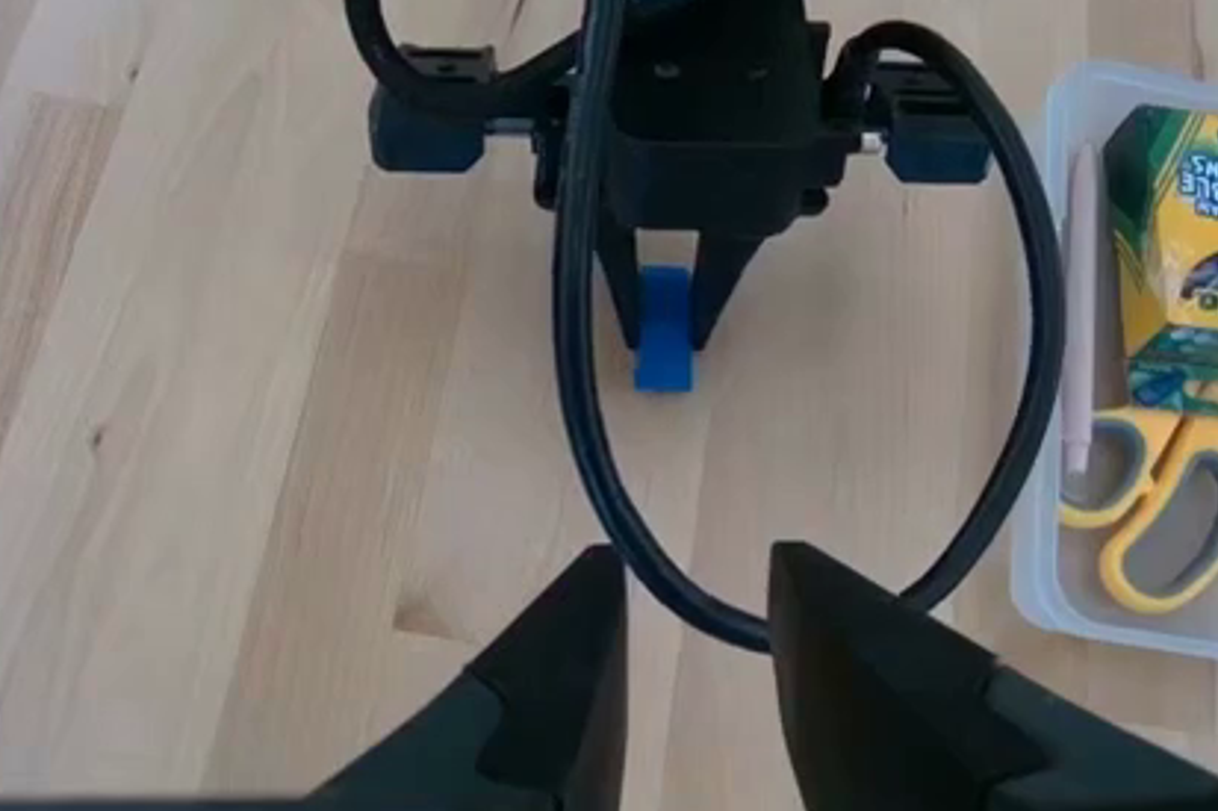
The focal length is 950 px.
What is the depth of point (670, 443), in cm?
34.2
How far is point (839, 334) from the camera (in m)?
0.360
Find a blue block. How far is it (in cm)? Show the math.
Pixel: (665, 352)
Endpoints: (663, 266), (663, 390)
Size in pixels = 390 - 266 = 124 px
True size: about 4.5 cm
Distance = focal length * true size / size in pixels = 950 * 4.5 / 124 = 34.5 cm
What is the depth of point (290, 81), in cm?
37.5
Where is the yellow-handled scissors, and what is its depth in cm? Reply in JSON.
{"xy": [1178, 443], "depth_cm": 34.2}
